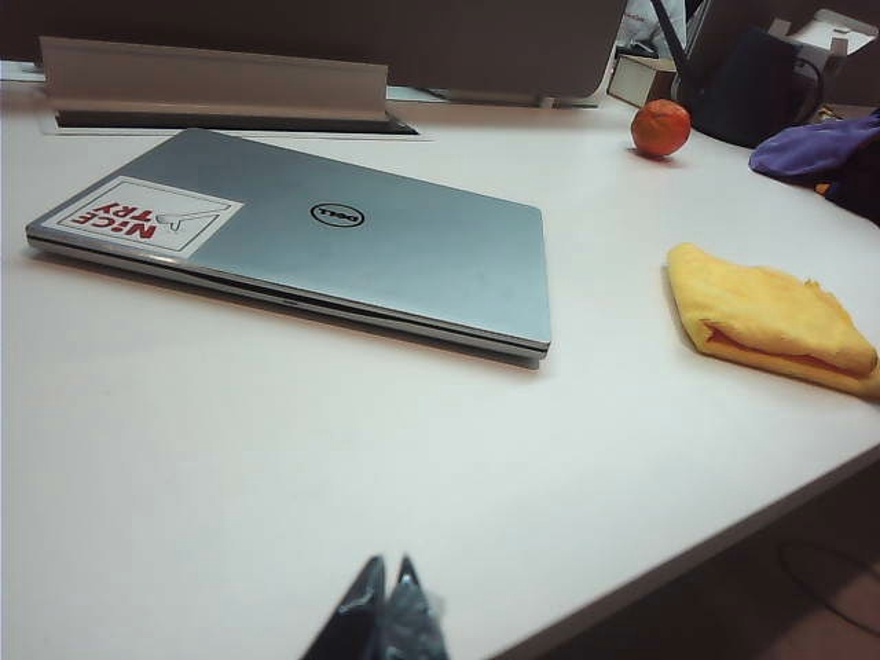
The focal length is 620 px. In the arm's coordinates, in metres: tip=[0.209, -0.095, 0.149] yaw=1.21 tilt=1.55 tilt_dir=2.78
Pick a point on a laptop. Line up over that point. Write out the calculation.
Laptop: pixel (318, 242)
Where the gripper would land: below the picture
Offset right in the picture ≈ -0.072 m
Offset up in the picture ≈ 0.336 m
Picture right, in the arm's axes = (cos(yaw), sin(yaw)) = (cos(1.21), sin(1.21)) = (0.353, 0.936)
Picture up, in the arm's axes = (-sin(yaw), cos(yaw)) = (-0.936, 0.353)
Move = offset right * picture right + offset up * picture up = -0.072 * (0.353, 0.936) + 0.336 * (-0.936, 0.353) = (-0.340, 0.051) m
Target = tip + move = (0.209, -0.095) + (-0.340, 0.051) = (-0.131, -0.044) m
Length of the move = sqrt((-0.340)^2 + 0.051^2) = 0.344 m
Lined up already (within 0.02 m)? 0.344 >= 0.02, so no
